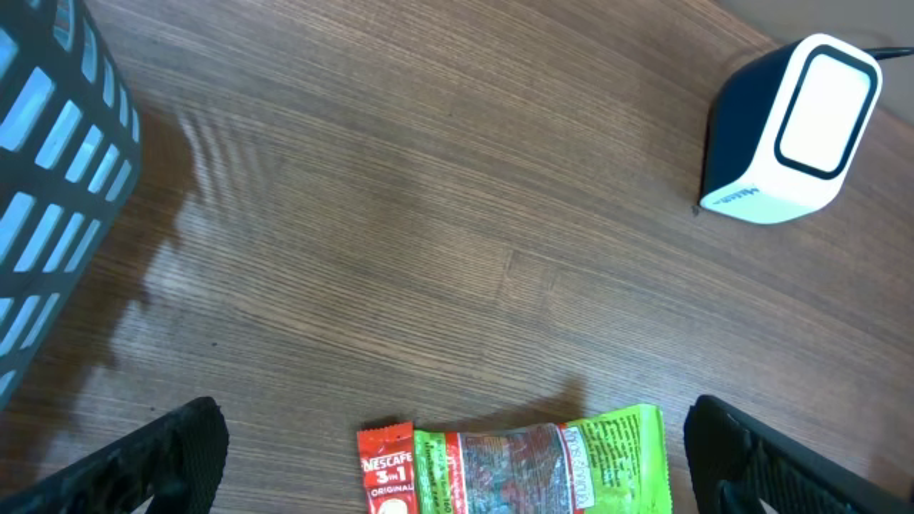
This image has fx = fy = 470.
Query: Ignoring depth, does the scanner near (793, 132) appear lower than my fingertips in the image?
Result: No.
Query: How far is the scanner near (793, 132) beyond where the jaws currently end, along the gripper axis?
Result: I'd say 10.5 in.
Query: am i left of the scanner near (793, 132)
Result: Yes
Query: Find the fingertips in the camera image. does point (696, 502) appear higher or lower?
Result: Point (696, 502) is lower in the camera image.
